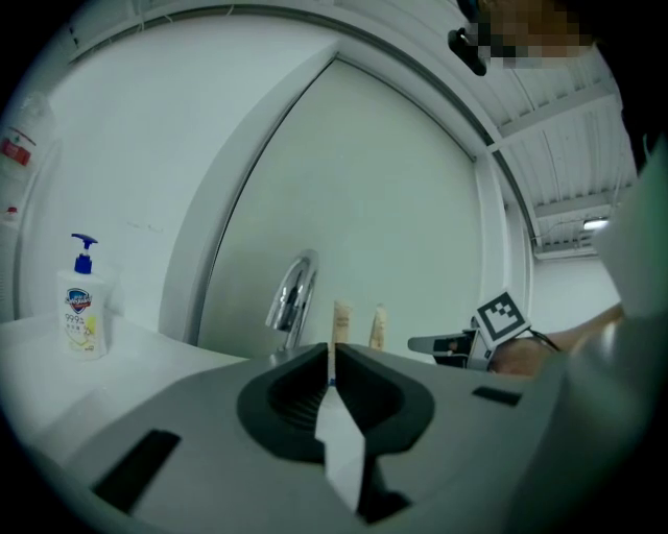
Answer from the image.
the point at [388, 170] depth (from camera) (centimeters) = 61.9
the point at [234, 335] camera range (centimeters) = 37.4
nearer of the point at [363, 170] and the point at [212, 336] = point at [212, 336]
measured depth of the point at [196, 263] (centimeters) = 31.4
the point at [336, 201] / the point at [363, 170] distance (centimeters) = 20.5
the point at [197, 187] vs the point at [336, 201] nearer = point at [197, 187]
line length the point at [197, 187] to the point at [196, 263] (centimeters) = 18.1
